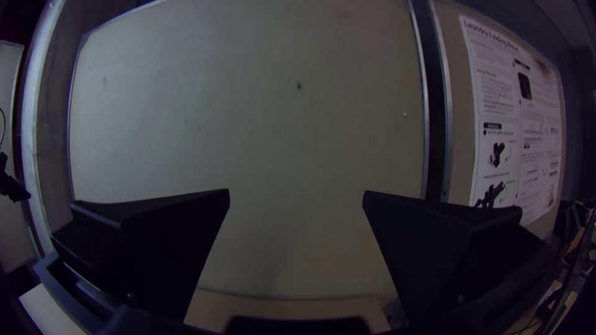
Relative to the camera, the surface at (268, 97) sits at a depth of 567 millimetres.
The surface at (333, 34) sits 560 millimetres from the camera.
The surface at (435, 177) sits 540 millimetres from the camera.
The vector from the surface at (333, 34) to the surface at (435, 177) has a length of 524 millimetres.
